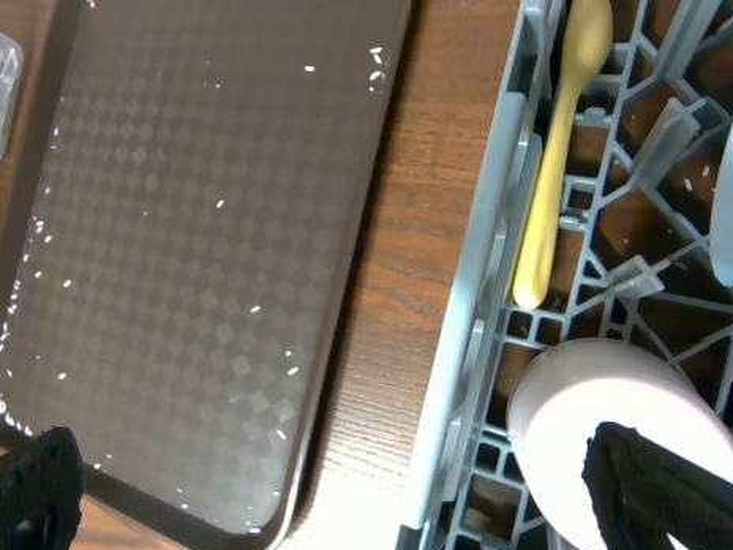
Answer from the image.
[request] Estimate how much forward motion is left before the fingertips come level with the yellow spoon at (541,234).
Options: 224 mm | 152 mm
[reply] 152 mm
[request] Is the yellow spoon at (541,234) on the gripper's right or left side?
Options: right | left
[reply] right
